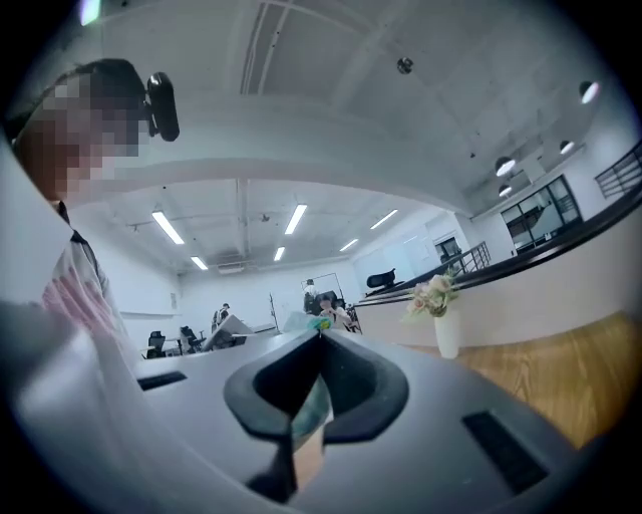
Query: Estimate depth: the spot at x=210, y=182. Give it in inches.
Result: 86.8 in
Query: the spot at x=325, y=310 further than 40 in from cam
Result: yes
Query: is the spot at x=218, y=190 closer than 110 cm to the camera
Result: no
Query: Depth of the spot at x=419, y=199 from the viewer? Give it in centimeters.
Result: 227.4 cm
